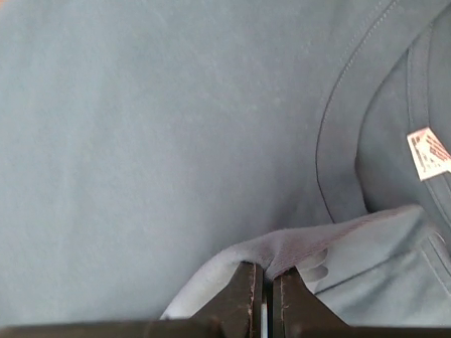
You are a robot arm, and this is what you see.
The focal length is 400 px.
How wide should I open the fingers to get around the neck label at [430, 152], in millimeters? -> Probably around 18 millimeters.
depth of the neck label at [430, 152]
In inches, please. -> 8.7 inches.
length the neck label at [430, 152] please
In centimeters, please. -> About 2.7 centimeters.
